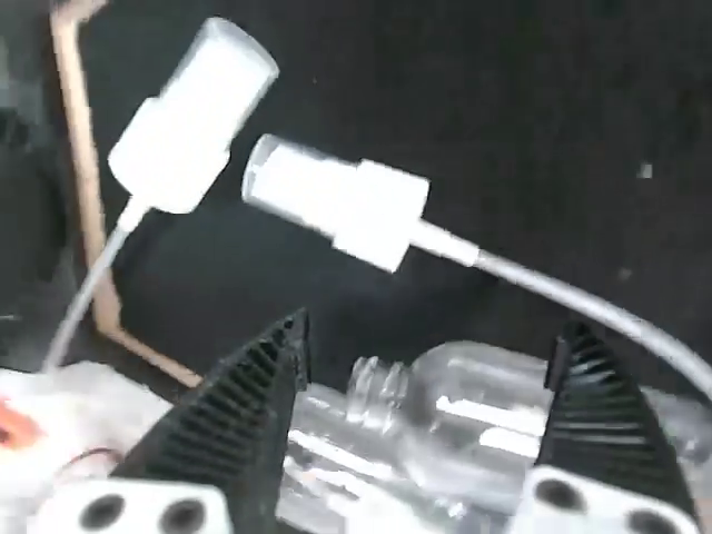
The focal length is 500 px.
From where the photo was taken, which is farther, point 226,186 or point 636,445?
point 226,186

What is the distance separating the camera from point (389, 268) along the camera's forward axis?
0.14 m

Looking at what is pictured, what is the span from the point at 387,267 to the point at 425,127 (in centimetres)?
3.9

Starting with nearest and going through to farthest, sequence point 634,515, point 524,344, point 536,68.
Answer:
point 634,515 < point 536,68 < point 524,344

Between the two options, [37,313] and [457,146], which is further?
[37,313]

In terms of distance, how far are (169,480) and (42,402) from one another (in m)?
0.12

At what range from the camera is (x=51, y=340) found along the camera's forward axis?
0.559 ft

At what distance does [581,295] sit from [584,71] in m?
0.06

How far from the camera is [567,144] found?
0.402 feet

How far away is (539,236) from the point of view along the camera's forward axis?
0.447ft

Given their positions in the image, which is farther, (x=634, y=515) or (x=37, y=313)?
(x=37, y=313)

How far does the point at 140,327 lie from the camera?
165 mm

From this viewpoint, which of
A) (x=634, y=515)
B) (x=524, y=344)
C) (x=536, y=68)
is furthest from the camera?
(x=524, y=344)

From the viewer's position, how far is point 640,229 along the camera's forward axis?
0.437 feet

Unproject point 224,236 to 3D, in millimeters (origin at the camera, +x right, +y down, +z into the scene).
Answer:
(-36, -7, 144)

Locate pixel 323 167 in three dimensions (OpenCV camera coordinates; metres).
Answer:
(-0.007, -0.024, 0.126)

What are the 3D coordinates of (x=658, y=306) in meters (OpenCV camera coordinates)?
(0.088, 0.013, 0.145)

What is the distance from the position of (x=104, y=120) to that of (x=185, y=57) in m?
0.03

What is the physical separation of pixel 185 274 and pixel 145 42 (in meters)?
0.06

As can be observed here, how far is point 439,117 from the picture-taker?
4.78 inches

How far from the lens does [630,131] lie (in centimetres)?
12.0

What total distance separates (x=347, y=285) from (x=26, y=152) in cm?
9.3

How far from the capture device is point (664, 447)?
85 mm
